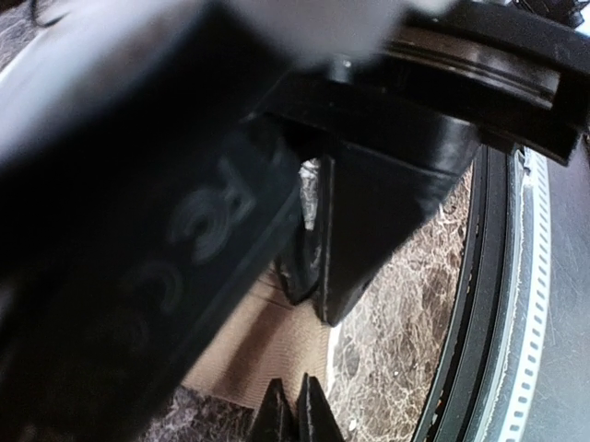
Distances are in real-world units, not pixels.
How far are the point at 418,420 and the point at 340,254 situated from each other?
5.28 inches

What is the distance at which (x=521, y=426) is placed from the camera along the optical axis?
0.520 ft

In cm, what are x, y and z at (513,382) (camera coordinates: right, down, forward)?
(16.1, 11.4, 16.4)

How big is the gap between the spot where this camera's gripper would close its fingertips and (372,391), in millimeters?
64

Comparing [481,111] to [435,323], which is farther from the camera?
[435,323]

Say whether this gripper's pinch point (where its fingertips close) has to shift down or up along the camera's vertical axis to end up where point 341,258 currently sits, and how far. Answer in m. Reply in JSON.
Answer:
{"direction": "up", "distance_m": 0.044}

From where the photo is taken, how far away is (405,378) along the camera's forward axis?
0.461 feet

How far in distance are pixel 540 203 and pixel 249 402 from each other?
0.970 feet

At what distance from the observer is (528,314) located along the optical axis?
0.186 metres

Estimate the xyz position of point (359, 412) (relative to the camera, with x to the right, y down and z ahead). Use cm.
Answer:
(3.4, 8.9, 12.8)

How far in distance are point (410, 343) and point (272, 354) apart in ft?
0.260

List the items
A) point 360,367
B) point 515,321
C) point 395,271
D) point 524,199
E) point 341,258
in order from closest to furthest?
point 341,258, point 360,367, point 395,271, point 515,321, point 524,199

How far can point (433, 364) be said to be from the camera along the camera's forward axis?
0.488 feet

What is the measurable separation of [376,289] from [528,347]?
0.156 m

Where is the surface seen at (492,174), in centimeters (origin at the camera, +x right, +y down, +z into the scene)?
(16.4, -3.8, 21.5)

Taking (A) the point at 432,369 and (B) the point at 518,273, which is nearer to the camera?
(A) the point at 432,369

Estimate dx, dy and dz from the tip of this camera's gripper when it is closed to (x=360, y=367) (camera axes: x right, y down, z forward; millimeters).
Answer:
(32, 16, 44)

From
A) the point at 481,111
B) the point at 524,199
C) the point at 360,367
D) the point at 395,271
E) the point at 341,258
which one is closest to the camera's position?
the point at 481,111

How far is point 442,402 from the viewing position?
0.474ft

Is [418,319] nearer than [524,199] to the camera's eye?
Yes

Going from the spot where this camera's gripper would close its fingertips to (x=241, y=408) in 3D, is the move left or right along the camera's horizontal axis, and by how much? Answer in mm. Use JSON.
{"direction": "left", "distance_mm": 21}

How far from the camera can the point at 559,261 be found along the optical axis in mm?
225

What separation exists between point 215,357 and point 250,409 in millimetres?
28

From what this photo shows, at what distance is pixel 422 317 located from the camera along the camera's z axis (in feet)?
0.504

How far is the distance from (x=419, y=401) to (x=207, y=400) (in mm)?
110

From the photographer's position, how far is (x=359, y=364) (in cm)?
13.4

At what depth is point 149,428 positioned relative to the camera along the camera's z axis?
0.097 m
